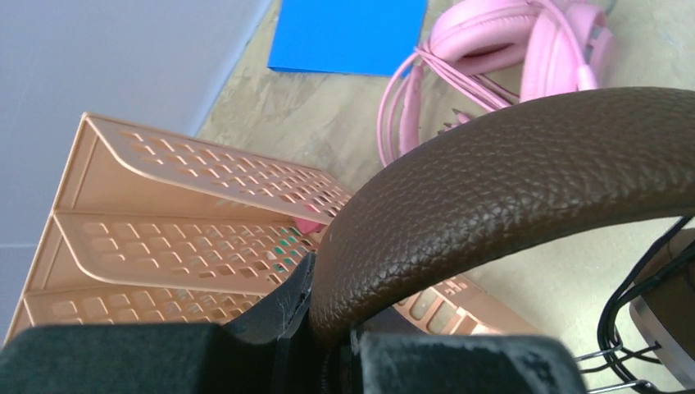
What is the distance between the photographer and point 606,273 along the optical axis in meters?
0.300

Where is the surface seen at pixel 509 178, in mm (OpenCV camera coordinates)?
(28, -4, 62)

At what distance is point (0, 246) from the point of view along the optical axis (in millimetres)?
575

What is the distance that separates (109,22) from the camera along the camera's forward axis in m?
0.465

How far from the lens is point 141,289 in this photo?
344mm

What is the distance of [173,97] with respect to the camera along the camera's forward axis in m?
0.585

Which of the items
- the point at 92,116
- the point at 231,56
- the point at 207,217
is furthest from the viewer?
the point at 231,56

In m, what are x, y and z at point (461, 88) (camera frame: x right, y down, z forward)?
(0.092, -0.095, 0.299)

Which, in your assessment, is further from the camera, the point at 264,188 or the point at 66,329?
the point at 264,188

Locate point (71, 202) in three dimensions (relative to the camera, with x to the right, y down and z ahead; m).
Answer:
(-0.215, 0.001, 0.266)

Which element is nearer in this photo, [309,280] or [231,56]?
[309,280]

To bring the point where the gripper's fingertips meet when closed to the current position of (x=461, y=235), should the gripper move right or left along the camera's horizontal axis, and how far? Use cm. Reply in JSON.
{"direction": "right", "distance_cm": 2.7}

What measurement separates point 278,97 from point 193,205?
243mm

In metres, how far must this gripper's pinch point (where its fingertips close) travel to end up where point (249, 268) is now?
0.204

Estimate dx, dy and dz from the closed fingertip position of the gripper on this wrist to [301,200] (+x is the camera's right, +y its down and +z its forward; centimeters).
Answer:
(-3.8, -2.5, 16.7)

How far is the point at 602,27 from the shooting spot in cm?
25.3

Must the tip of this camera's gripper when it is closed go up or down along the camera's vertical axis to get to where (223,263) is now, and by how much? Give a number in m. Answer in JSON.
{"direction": "down", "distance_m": 0.031}

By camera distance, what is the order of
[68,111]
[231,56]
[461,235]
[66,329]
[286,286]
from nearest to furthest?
[66,329] < [461,235] < [286,286] < [68,111] < [231,56]

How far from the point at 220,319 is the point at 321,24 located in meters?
0.393

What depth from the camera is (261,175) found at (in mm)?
328

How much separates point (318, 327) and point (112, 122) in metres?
0.256

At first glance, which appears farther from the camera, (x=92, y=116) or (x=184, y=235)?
(x=184, y=235)

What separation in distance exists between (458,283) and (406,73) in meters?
0.245

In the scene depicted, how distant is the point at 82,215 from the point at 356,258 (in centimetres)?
29.2

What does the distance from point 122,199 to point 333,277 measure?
0.953 ft

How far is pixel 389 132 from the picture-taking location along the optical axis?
1.326ft

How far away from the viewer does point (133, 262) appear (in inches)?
10.09
